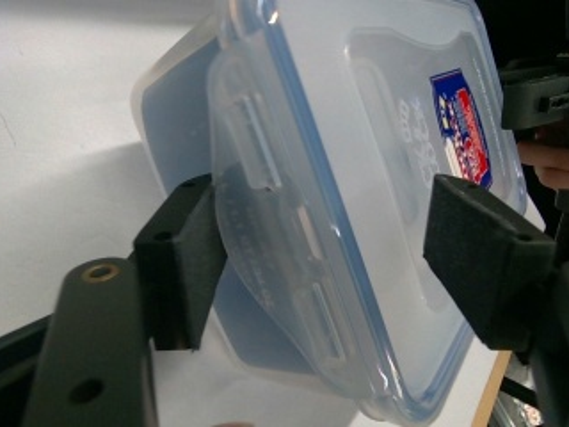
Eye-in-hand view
Question: Which is at less depth: point (479, 201) or point (111, 116)? Use a full sentence.
Answer: Out of point (479, 201) and point (111, 116), closest to the camera is point (479, 201).

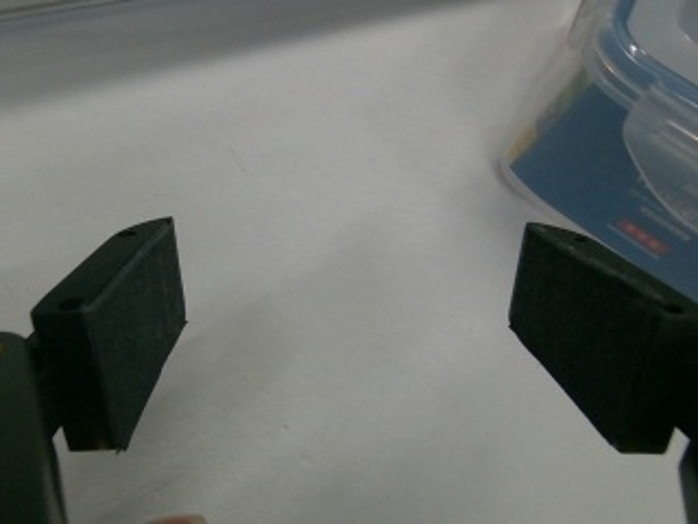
Question: Which is at less depth: point (587, 490) or point (572, 177)? Use a full sentence.
Answer: Out of point (587, 490) and point (572, 177), closest to the camera is point (587, 490).

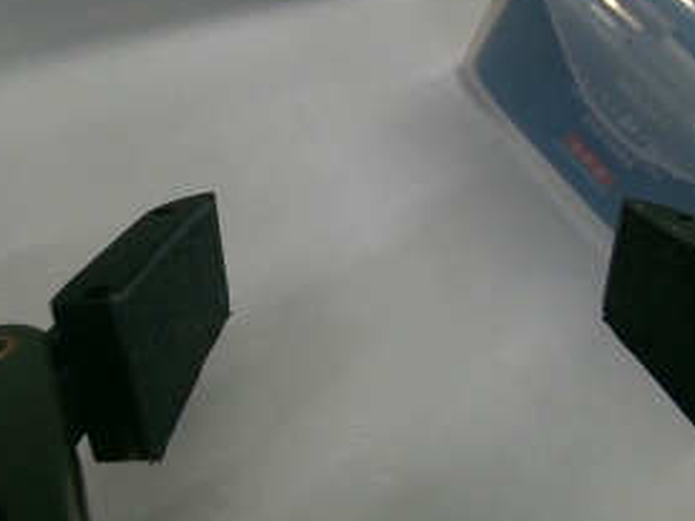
Question: Which is at less depth: point (36, 127) or point (444, 6)? Use a full sentence.
Answer: Out of point (36, 127) and point (444, 6), closest to the camera is point (36, 127).

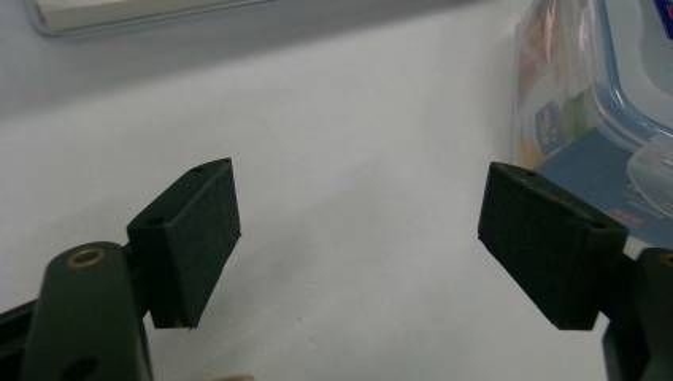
Question: Which is at less depth: point (354, 18) or point (61, 161)? Use a full sentence.
Answer: Out of point (354, 18) and point (61, 161), closest to the camera is point (61, 161).

